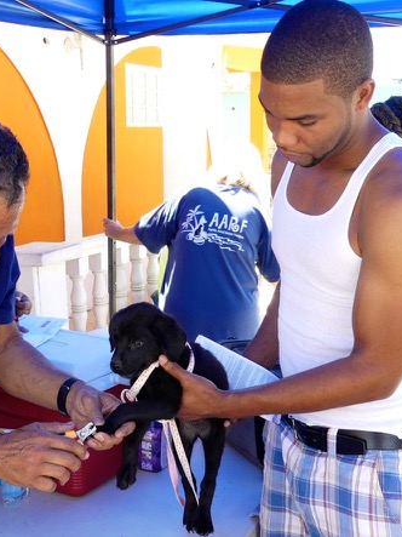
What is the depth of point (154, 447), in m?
2.24
